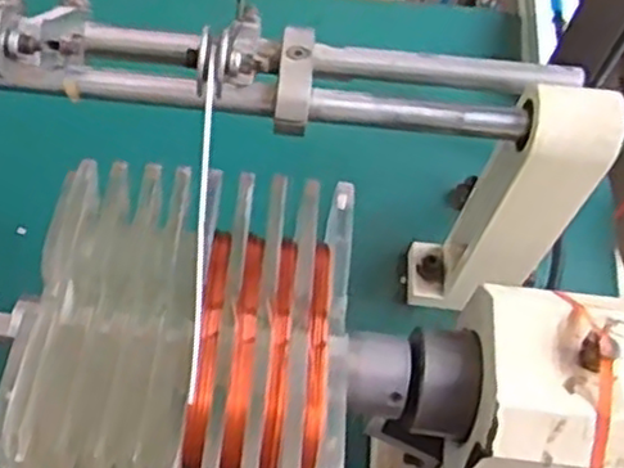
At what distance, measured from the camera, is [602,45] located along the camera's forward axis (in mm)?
573

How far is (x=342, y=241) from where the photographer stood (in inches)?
18.93

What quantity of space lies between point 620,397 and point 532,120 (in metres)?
0.181

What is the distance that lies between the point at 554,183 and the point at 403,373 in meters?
0.168

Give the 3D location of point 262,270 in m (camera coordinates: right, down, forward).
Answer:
(-0.029, 0.021, 0.455)

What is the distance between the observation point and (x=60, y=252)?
0.444 meters

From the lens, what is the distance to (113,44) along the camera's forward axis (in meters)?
0.558

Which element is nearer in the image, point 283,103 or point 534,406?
point 534,406

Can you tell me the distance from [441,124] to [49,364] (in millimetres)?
282

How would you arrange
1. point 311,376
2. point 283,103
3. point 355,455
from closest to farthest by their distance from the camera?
1. point 311,376
2. point 283,103
3. point 355,455

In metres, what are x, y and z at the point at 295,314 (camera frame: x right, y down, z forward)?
(-0.010, 0.044, 0.441)

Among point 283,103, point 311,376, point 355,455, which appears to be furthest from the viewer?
point 355,455

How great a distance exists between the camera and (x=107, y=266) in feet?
1.449

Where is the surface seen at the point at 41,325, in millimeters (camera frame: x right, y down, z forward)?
(-141, 47, 405)

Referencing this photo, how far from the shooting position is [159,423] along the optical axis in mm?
383

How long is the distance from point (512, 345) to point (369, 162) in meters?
0.341

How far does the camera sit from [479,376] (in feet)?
1.487

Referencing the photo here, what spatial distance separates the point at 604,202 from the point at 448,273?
149 mm

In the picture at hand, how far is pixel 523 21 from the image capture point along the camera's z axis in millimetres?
891

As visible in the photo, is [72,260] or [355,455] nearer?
[72,260]

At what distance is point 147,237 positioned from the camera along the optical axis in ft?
1.498

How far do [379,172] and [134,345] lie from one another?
1.301ft

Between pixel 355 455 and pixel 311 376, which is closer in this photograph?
pixel 311 376
